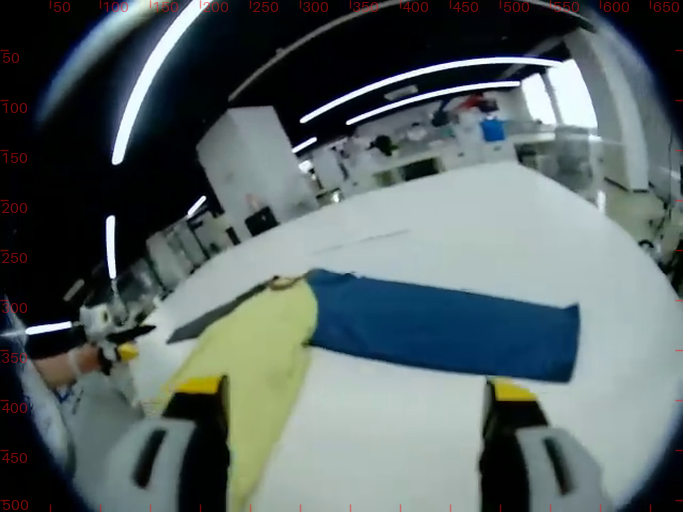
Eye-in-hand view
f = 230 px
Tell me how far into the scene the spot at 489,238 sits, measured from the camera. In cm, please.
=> 32.0
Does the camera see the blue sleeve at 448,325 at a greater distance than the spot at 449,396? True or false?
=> True.
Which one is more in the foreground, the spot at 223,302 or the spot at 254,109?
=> spot at 223,302
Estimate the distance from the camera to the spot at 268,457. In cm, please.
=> 15.3
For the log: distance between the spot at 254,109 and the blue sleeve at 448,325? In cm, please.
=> 366.8
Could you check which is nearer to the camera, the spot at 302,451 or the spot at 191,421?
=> spot at 191,421
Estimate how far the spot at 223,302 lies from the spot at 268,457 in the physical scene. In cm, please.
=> 52.6
